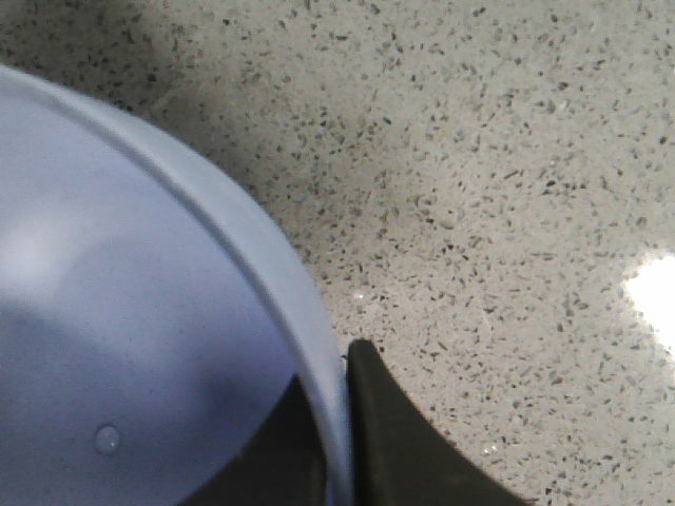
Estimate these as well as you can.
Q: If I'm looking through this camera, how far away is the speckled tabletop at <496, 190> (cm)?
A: 16.5
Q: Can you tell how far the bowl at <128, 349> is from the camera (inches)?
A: 6.0
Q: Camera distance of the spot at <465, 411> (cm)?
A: 17.8
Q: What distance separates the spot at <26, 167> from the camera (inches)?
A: 5.3
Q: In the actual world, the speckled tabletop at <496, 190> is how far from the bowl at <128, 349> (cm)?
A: 12.2
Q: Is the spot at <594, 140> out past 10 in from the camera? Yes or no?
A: No
